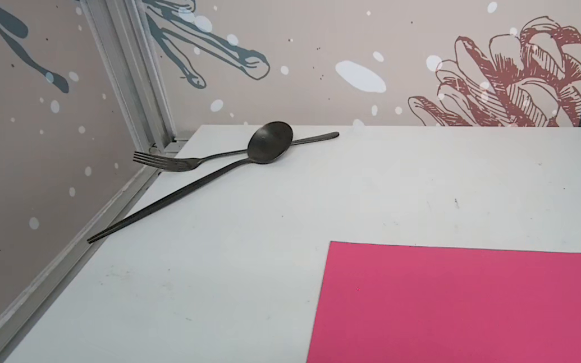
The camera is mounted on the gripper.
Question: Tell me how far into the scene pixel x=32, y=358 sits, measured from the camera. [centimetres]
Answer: 26.0 cm.

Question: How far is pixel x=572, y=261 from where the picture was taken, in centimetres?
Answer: 24.5 cm.

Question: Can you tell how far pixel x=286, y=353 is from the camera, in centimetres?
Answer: 23.0 cm.

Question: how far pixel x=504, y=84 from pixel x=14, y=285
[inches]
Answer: 21.0 in.

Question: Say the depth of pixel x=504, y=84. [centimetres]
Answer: 43.0 cm.

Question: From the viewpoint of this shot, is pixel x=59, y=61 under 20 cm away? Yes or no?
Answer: No.

